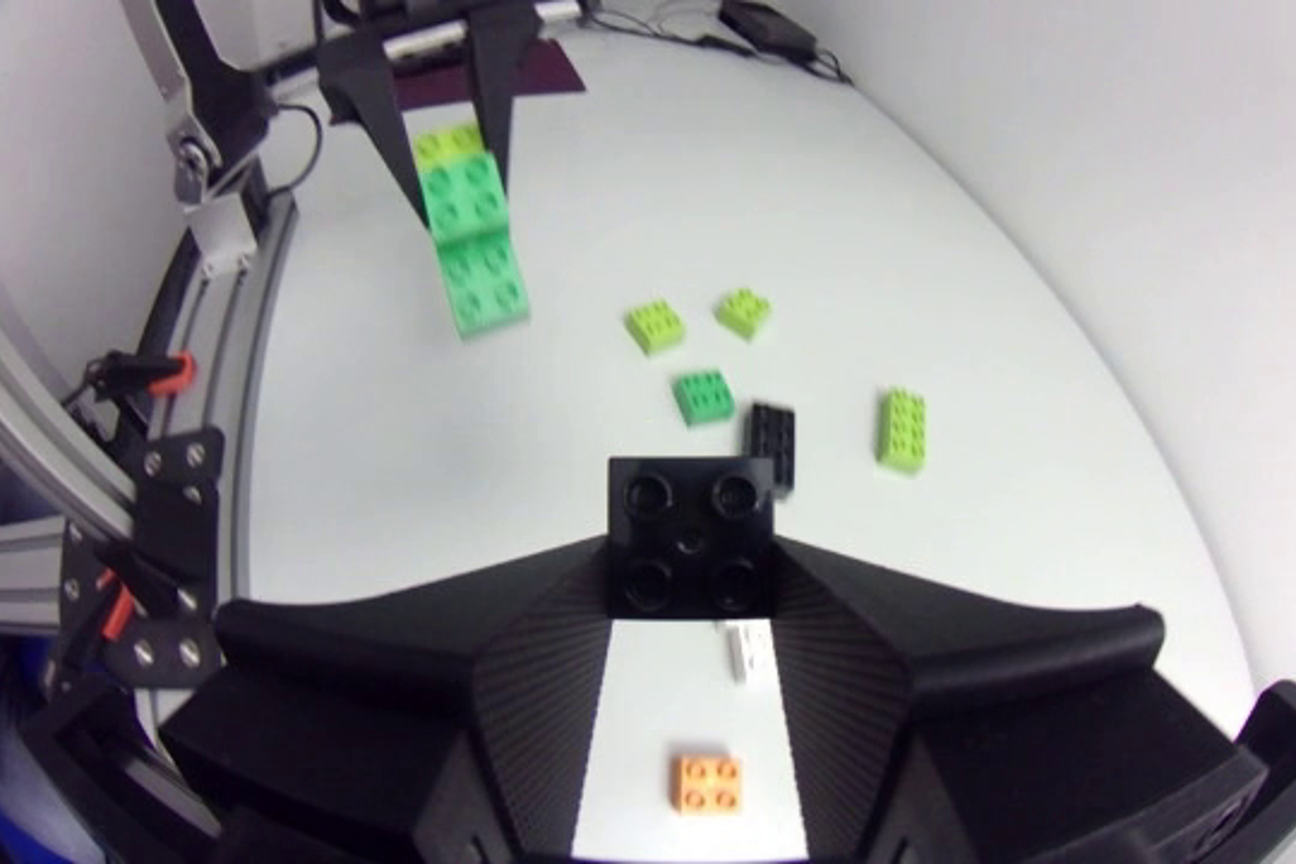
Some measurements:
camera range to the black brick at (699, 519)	3.9 inches
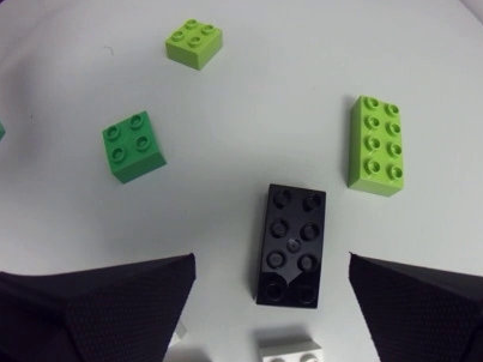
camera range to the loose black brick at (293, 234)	5.4 inches
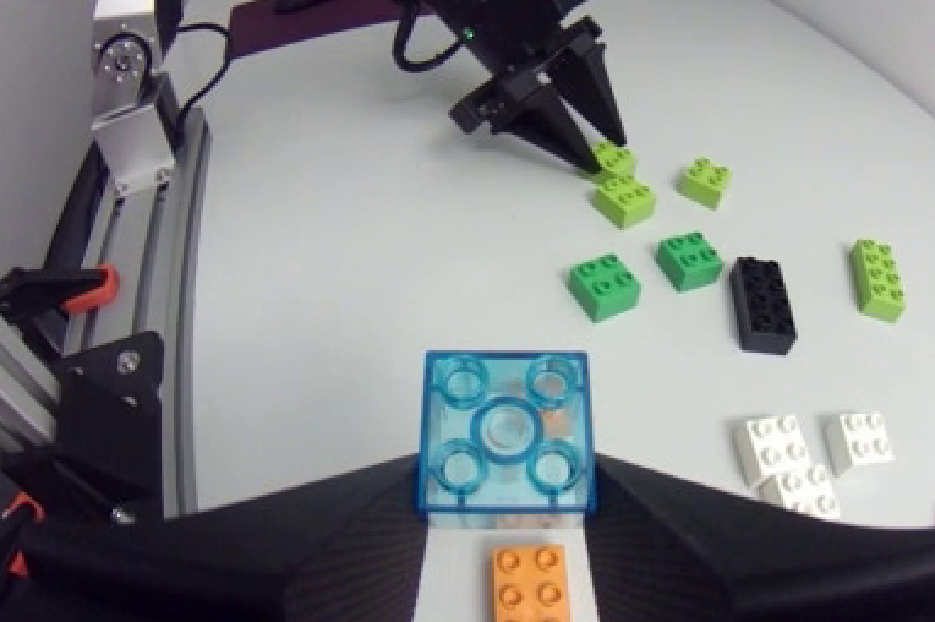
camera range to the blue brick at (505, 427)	4.2 inches
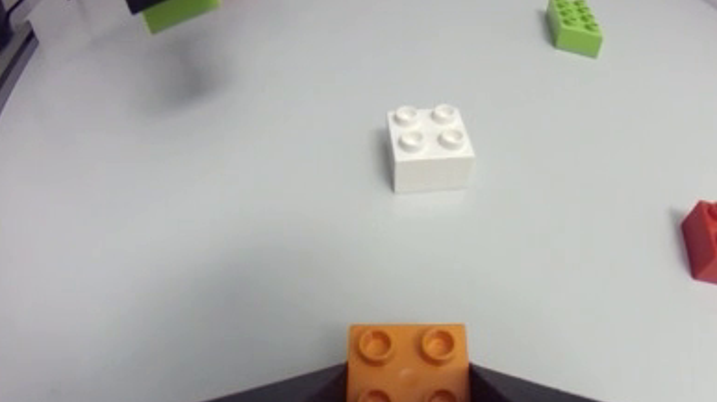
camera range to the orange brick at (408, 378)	4.0 inches
